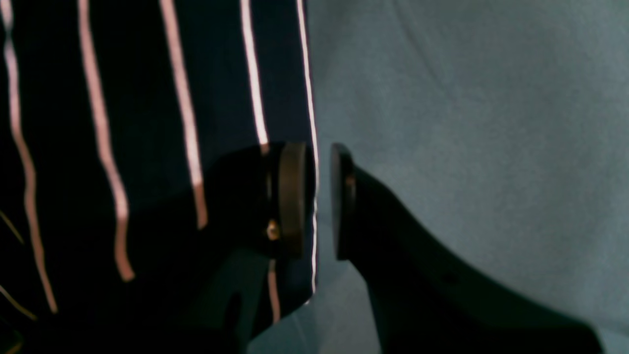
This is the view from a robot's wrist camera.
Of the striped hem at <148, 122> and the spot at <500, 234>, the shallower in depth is the striped hem at <148, 122>.
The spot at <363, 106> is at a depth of 0.147 meters.
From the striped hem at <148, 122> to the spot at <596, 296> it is 0.264 meters.
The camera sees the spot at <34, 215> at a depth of 0.130 meters.
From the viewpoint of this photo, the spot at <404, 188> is 0.150 meters away.
